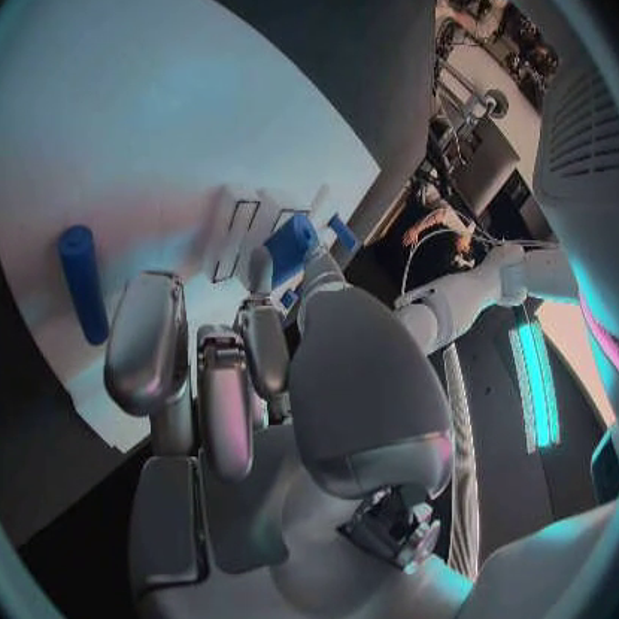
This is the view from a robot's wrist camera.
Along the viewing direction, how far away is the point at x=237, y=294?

The camera is 196mm from the point at x=237, y=294.

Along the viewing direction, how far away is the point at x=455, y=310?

The camera is 329mm from the point at x=455, y=310.

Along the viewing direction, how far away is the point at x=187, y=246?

The camera is 104mm from the point at x=187, y=246.

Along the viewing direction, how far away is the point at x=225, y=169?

The camera is 91mm from the point at x=225, y=169.

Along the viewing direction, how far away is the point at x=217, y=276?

The camera is 129mm from the point at x=217, y=276.

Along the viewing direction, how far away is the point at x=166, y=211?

The camera is 77mm from the point at x=166, y=211.

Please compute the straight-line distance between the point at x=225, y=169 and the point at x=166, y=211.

approx 36mm

